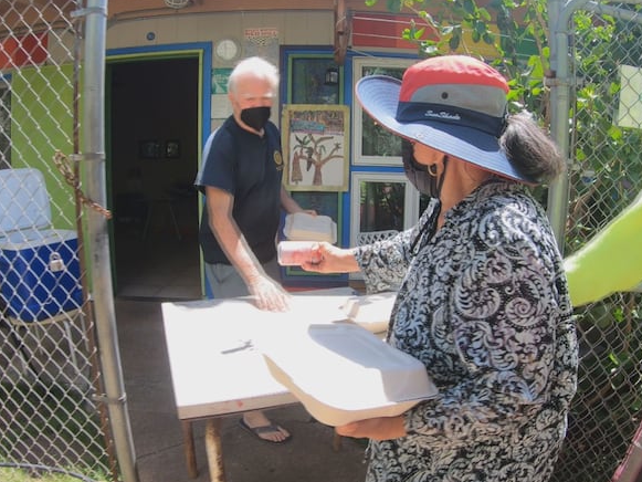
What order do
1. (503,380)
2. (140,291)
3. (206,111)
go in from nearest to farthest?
(503,380) < (206,111) < (140,291)

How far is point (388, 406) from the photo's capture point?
3.73ft

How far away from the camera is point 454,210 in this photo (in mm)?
1330

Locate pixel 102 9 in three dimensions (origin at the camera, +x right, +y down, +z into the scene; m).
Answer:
(-0.67, -0.71, 1.74)

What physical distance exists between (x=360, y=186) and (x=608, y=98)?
3.16 metres

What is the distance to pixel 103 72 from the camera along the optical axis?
1.80m

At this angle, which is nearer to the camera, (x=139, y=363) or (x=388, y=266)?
(x=388, y=266)

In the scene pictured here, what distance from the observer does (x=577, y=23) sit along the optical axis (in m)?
2.45

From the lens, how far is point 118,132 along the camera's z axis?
11.4m

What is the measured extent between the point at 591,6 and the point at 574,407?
5.57ft

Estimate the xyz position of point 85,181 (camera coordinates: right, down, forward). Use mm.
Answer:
(-743, -187, 1784)

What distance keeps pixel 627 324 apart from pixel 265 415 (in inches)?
77.4

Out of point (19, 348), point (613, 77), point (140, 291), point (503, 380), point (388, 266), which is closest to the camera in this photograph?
point (503, 380)

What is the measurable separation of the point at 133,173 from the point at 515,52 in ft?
32.7

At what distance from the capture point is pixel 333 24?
17.0 feet

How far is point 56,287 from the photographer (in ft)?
11.2

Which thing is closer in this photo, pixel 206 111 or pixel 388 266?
pixel 388 266

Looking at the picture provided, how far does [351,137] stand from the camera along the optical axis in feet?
17.9

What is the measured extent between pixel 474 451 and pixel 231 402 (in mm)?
663

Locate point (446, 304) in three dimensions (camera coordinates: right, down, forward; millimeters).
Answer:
(274, 138, 1244)

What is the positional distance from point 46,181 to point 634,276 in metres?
6.39

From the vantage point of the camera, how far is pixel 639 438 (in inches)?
52.2

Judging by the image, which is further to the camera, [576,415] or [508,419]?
[576,415]
